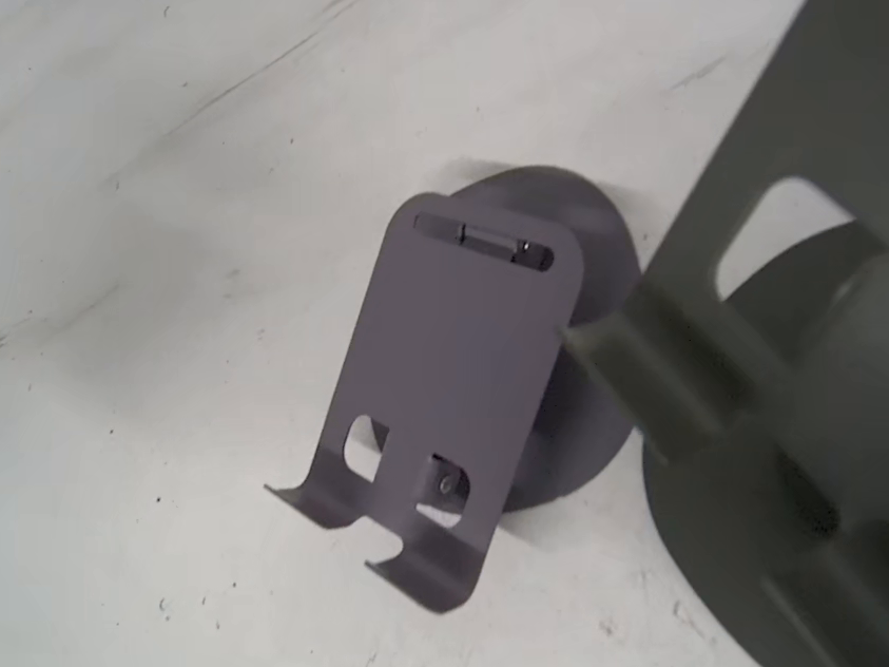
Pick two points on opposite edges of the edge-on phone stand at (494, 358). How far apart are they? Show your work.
Actual size ~ 10.3 cm
Opposite edges: (394, 583), (576, 176)
Apparent size = sqrt((576 - 394)**2 + (583 - 176)**2) = 446 px
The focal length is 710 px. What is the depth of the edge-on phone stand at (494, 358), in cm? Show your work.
Depth = focal length * actual size / apparent size = 710 * 10.3 / 446 = 16.4 cm
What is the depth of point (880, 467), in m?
0.07
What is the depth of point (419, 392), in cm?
17.4
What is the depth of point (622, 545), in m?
0.16
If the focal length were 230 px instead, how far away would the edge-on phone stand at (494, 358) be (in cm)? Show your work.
Depth = focal length * actual size / apparent size = 230 * 10.3 / 446 = 5.3 cm
